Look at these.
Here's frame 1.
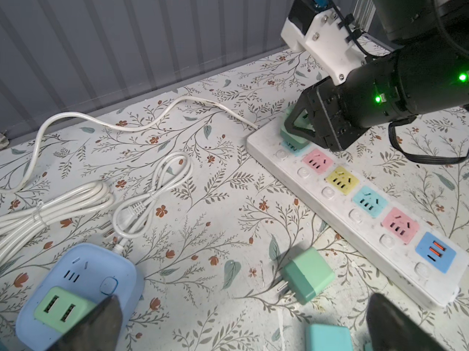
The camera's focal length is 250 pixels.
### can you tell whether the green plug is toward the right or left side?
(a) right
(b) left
(a) right

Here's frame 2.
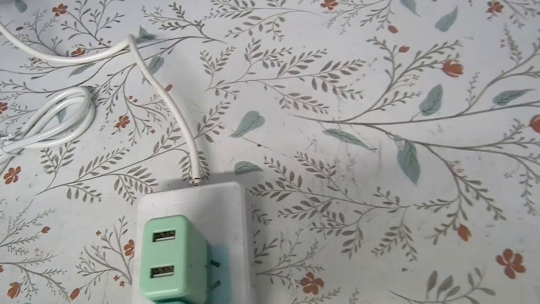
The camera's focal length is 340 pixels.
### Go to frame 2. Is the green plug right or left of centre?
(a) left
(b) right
(a) left

